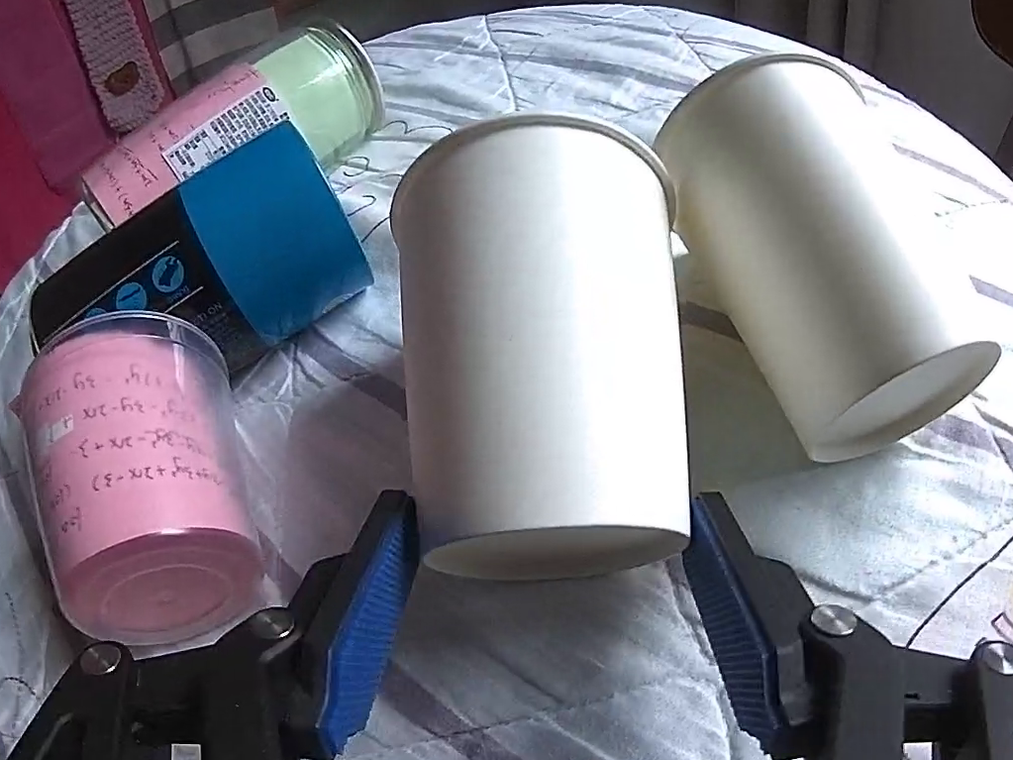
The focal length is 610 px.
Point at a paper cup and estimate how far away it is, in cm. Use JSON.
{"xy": [546, 401], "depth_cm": 10.0}
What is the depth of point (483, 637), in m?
0.12
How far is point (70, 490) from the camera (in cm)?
10.2
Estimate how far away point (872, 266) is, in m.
0.11
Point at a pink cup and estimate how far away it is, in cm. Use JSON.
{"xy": [127, 410], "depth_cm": 11.8}
